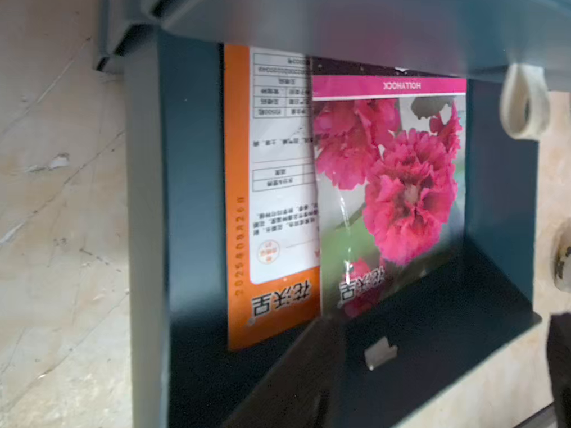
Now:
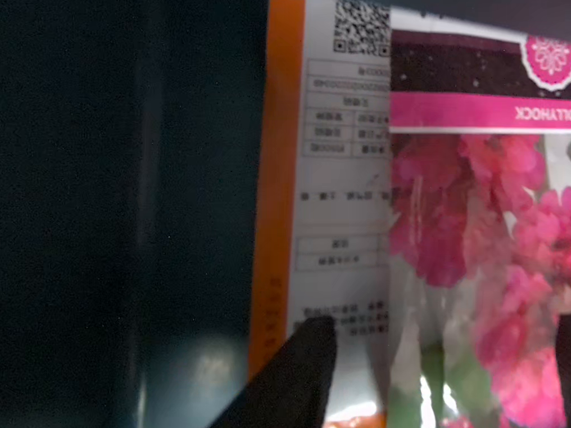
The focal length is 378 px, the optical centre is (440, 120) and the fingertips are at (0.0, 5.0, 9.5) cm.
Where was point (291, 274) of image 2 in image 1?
[250, 194]
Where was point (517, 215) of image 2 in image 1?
[385, 146]
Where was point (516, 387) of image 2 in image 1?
[387, 241]
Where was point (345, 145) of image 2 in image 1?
[281, 109]
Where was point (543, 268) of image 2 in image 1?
[399, 175]
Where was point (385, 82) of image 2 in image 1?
[306, 68]
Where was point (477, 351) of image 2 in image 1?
[366, 224]
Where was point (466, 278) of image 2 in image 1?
[359, 184]
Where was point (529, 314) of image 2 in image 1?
[392, 201]
